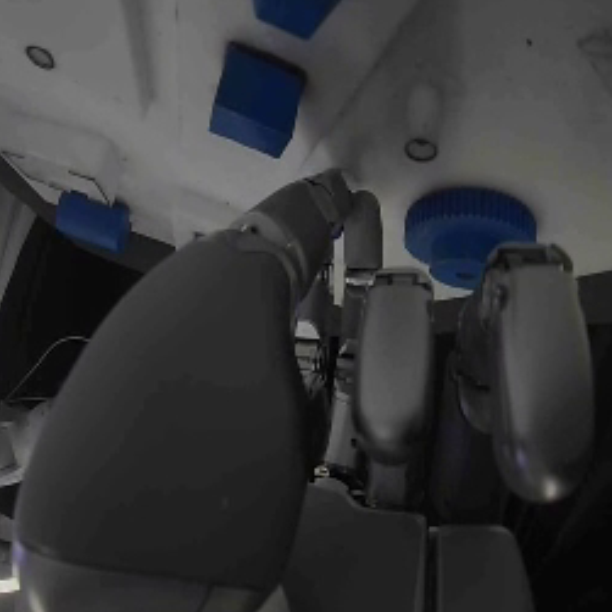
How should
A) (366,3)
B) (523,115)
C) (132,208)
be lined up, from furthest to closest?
(132,208), (523,115), (366,3)

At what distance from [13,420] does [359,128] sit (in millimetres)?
627

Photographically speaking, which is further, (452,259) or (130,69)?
(452,259)

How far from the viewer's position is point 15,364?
47.25 inches

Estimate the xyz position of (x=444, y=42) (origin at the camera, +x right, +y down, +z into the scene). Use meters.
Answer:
(0.035, -0.049, 0.067)

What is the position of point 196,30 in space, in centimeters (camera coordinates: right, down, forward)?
(-2.6, -5.6, 6.8)

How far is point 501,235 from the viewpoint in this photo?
0.111 metres

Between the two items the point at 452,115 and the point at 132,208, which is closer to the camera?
the point at 452,115

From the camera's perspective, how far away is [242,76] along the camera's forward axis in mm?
73

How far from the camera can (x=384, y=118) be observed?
97mm

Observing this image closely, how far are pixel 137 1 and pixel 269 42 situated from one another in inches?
1.52

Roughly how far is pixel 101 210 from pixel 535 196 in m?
0.271

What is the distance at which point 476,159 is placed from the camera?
9.9 cm

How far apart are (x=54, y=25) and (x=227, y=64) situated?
0.057m

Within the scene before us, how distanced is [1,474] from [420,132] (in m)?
0.673

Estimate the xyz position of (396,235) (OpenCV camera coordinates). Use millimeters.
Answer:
(47, -29, 166)

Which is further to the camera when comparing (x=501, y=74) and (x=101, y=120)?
(x=101, y=120)

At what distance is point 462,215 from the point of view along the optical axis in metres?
0.112

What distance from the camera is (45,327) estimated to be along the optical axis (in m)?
1.269

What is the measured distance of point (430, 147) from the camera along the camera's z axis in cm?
8.1

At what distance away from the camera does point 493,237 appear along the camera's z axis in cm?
11.4

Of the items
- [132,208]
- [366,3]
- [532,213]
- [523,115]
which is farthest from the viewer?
[132,208]
